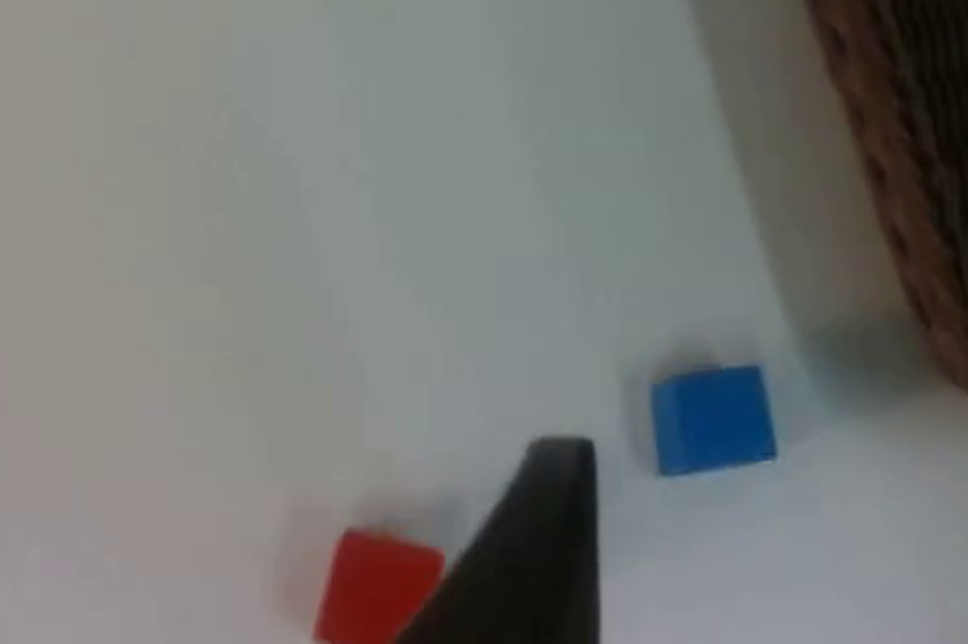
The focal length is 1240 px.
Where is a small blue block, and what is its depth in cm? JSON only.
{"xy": [712, 419], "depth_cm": 36.7}
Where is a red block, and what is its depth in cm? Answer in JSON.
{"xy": [383, 577], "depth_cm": 33.1}
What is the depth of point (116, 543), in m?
0.346
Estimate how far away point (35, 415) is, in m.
0.351
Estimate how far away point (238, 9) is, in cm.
40.1
